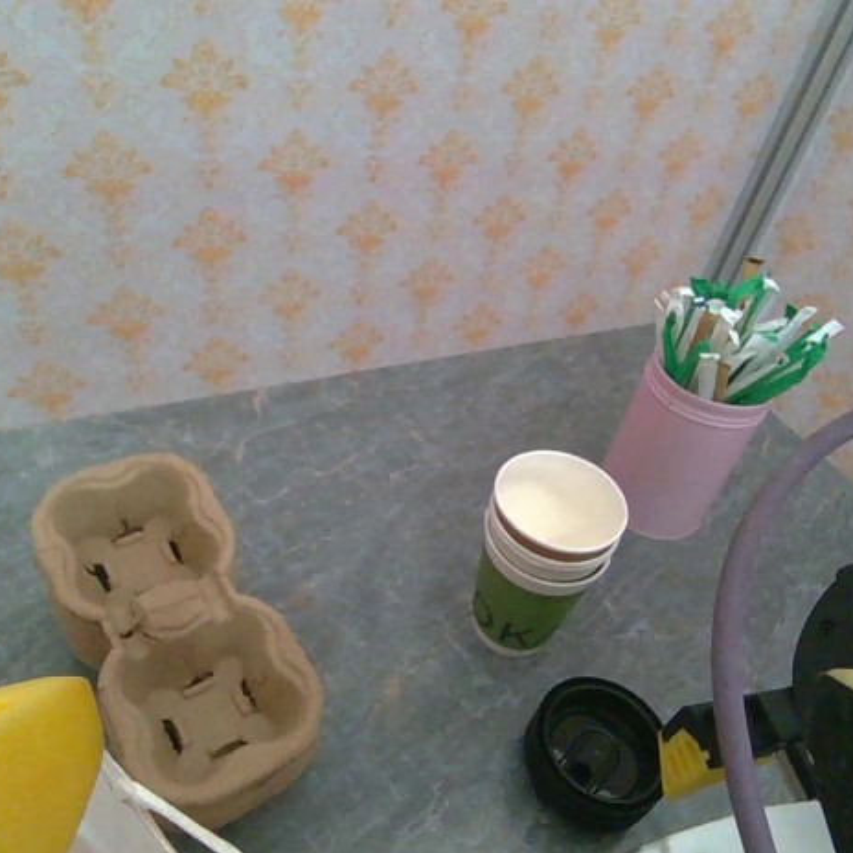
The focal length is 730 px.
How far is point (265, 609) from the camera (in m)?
0.424
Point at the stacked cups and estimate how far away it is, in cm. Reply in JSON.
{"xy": [550, 561], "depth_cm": 44.5}
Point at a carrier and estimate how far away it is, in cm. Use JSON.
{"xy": [173, 644], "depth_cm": 40.6}
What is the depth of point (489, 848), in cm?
43.8
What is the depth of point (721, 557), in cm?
65.2
